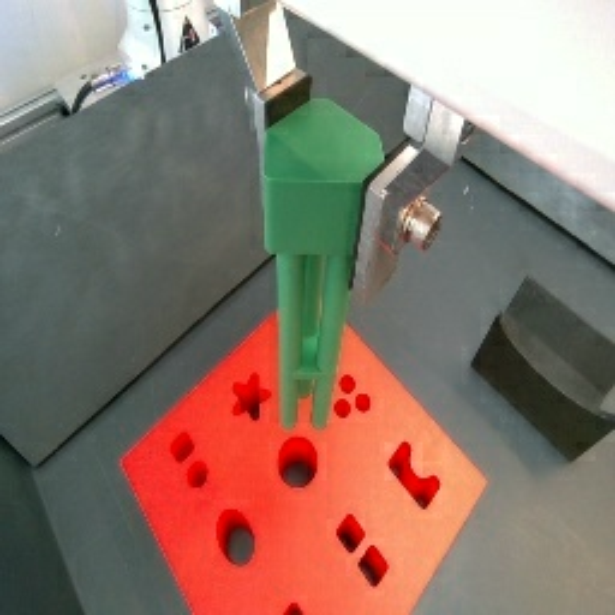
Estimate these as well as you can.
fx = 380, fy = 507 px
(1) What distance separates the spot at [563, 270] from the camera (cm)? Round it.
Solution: 49 centimetres.
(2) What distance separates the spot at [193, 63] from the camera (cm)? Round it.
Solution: 43 centimetres.
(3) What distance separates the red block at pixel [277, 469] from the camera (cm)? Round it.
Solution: 33 centimetres.
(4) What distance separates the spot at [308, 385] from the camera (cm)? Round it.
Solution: 25 centimetres.
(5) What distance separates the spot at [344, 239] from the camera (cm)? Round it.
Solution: 14 centimetres.
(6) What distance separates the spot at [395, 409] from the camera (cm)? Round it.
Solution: 35 centimetres.
